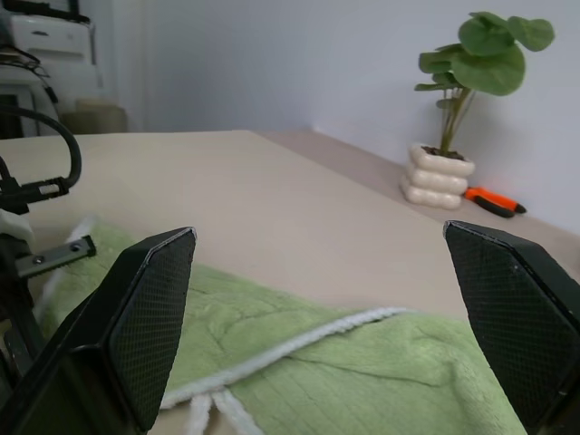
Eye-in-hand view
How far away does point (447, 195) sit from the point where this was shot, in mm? 553mm
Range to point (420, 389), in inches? 9in
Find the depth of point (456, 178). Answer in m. 0.54m
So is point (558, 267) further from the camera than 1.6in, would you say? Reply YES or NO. YES
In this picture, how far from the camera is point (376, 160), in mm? 767mm
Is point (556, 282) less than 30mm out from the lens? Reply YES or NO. NO
